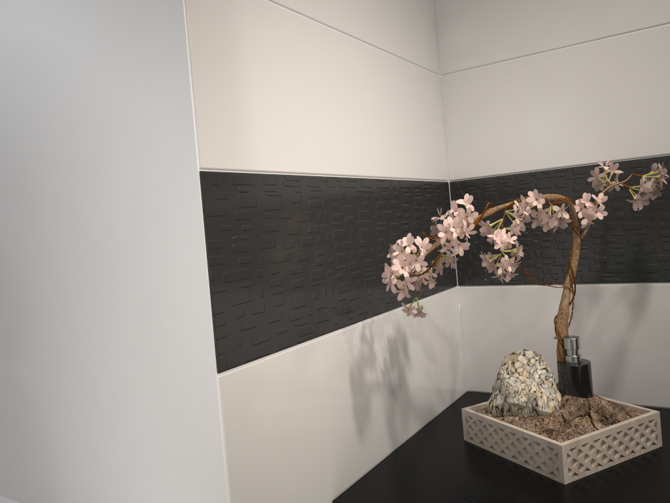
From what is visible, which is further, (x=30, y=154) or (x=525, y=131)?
(x=525, y=131)

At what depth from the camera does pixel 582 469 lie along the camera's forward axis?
100 centimetres

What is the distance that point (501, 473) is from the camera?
3.40ft

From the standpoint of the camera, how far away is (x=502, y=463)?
108cm

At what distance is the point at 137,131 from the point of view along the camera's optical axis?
847 millimetres

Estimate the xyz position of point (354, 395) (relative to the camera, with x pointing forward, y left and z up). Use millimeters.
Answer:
(1072, -36, -301)

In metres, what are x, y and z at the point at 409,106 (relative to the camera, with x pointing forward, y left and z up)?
(1.36, -0.17, 0.29)

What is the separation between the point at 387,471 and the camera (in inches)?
42.9

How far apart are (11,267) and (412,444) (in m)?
0.85

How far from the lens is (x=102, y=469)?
94 cm

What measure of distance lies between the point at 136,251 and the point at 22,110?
0.37 metres

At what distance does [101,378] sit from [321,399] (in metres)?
0.36

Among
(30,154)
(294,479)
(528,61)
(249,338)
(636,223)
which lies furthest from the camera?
(528,61)

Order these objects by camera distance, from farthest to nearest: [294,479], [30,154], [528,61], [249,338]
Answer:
[528,61], [30,154], [294,479], [249,338]

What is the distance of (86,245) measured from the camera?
93 cm

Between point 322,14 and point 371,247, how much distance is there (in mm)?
453

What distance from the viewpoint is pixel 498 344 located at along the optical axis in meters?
1.49

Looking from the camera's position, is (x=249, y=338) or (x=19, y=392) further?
(x=19, y=392)

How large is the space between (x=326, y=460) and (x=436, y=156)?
81 centimetres

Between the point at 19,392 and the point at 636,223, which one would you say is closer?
the point at 19,392

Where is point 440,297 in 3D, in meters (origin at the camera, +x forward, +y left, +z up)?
(1.43, -0.26, -0.16)

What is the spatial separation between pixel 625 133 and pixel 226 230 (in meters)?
0.97

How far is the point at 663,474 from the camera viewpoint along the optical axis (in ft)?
3.22
